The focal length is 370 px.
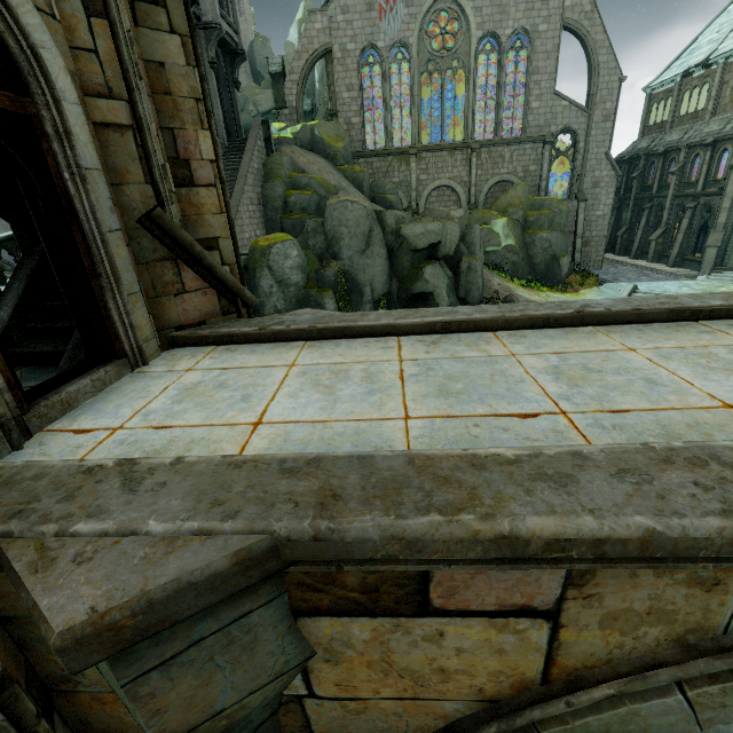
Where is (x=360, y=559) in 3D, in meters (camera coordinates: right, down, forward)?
(-0.03, 1.03, 1.95)

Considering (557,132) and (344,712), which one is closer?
(344,712)

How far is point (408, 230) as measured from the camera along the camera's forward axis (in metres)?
19.0

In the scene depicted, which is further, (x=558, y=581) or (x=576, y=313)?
(x=576, y=313)

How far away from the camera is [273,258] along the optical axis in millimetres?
16391

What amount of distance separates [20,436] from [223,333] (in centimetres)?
248

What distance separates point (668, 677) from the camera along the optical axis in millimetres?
2123

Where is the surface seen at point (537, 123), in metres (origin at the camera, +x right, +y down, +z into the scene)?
(13.52, -19.22, 28.94)

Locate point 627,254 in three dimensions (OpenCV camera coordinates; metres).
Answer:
(25.86, -11.08, 36.38)

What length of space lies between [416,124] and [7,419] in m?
33.7

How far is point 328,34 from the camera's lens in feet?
89.5

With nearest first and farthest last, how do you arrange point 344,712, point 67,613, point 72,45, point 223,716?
1. point 67,613
2. point 223,716
3. point 344,712
4. point 72,45

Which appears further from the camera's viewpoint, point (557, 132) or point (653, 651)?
point (557, 132)

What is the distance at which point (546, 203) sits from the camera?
94.2 feet

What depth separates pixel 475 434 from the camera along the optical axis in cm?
285

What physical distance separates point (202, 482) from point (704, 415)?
146 inches

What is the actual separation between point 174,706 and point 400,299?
63.0 ft

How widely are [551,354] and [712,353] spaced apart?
160 centimetres

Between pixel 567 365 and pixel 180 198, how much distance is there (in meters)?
6.78

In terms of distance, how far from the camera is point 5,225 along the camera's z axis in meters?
21.7

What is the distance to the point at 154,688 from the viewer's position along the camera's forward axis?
1.87 m

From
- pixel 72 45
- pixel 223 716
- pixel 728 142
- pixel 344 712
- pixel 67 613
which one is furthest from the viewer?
pixel 728 142

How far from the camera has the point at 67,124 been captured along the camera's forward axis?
3676mm
